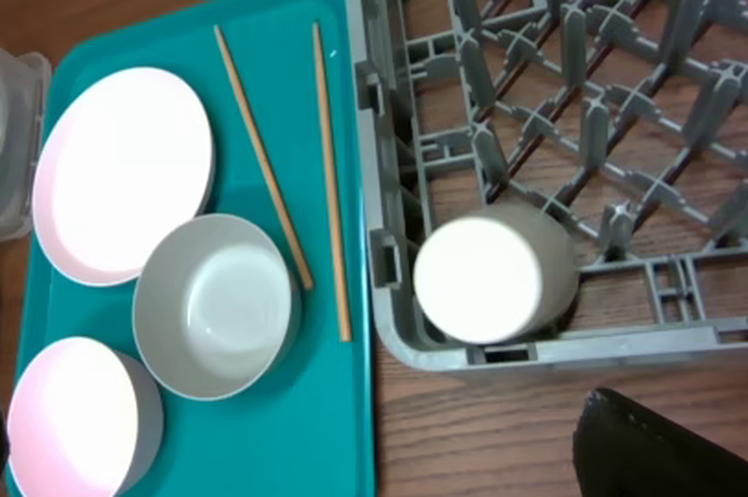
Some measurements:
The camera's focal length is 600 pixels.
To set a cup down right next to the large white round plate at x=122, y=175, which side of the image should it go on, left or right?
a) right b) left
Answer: b) left
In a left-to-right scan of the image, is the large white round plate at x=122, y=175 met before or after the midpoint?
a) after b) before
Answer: b) before
